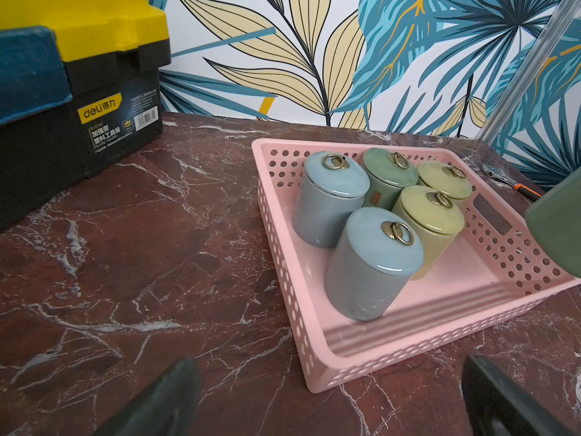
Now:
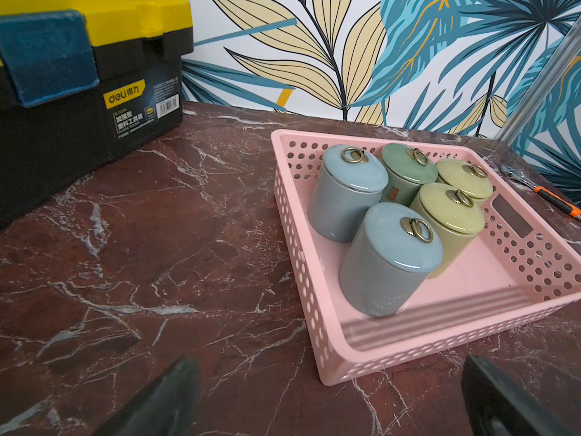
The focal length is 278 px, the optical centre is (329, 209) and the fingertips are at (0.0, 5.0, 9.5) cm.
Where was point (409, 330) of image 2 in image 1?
[395, 332]
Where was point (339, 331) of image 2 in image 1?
[321, 338]
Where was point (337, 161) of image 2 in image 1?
[318, 168]
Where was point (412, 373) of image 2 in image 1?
[399, 375]
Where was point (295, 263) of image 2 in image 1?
[280, 271]
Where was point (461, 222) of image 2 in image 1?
[442, 223]
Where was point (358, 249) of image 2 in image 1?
[342, 254]
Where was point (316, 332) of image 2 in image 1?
[302, 339]
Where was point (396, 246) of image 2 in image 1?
[378, 250]
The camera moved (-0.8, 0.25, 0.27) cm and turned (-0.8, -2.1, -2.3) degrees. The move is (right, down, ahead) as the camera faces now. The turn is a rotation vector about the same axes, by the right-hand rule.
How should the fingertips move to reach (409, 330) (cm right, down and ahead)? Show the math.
Match in image 1: (395, 332)
Lens distortion: small
Corrected for the turn = (395, 332) rotated by (0.8, 2.1, 2.3) degrees = (400, 331)
Disparity in x = 400 - 409 = -9 px, too small to triangulate
Estimated depth ≈ 29.6 cm
Right of the camera ≈ 8.5 cm
Down from the camera ≈ 12.0 cm
From the fingertips = (right, down, depth) - fingertips = (8.5, 12.0, 29.6) - (0.0, 5.0, 9.5) = (8.5, 7.0, 20.1) cm
Between the fingers? no
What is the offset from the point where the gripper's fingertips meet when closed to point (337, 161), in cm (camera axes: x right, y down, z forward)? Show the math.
Match in image 1: (318, 168)
Lens distortion: small
Corrected for the turn = (318, 168) rotated by (0.8, 2.1, 2.3) degrees = (330, 164)
Disparity in x = 330 - 337 = -7 px, too small to triangulate
Estimated depth ≈ 30.6 cm
Right of the camera ≈ 0.9 cm
Down from the camera ≈ -5.0 cm
From the fingertips = (right, down, depth) - fingertips = (0.9, -5.0, 30.6) - (0.0, 5.0, 9.5) = (0.9, -10.0, 21.1) cm
Between the fingers? no
